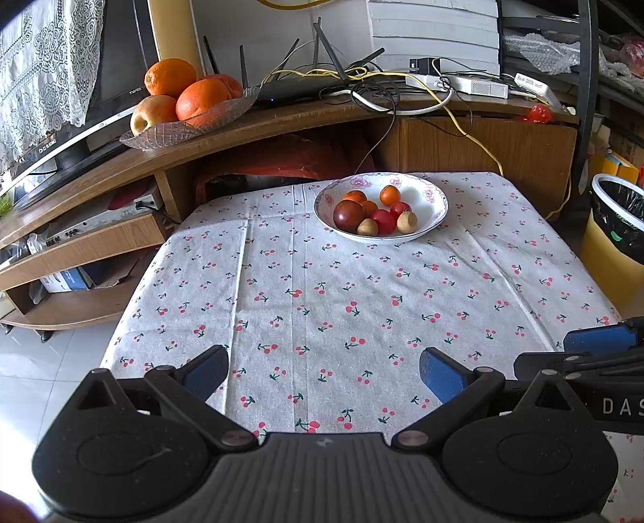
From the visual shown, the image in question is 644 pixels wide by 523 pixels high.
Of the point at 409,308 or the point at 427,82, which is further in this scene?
the point at 427,82

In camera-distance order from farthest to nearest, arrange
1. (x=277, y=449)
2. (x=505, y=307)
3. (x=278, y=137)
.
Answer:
1. (x=278, y=137)
2. (x=505, y=307)
3. (x=277, y=449)

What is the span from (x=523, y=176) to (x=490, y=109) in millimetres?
165

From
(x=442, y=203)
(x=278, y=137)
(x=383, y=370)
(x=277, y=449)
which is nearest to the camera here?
(x=277, y=449)

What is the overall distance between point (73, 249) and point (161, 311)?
0.318 metres

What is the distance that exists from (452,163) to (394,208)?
20.9 centimetres

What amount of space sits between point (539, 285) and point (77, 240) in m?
0.721

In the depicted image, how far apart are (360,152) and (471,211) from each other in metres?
0.306

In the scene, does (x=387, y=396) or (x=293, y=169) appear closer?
(x=387, y=396)

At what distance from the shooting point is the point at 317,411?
221 mm

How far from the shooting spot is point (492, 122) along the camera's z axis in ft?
1.407

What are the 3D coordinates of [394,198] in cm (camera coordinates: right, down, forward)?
(10.1, -11.6, 41.3)

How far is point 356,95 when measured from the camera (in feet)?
1.336

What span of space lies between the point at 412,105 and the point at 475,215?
205 millimetres

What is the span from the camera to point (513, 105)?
1.368 feet

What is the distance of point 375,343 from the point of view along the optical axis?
0.874 ft

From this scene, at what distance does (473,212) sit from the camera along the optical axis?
0.404 m

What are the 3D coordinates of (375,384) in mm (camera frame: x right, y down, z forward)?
(43, 87, 235)

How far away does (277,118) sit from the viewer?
392 mm

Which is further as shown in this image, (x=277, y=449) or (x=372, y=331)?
(x=372, y=331)

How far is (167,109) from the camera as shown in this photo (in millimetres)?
350

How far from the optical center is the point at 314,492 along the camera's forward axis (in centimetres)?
4.4

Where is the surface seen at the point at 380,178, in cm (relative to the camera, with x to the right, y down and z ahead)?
(9.2, -16.0, 45.6)
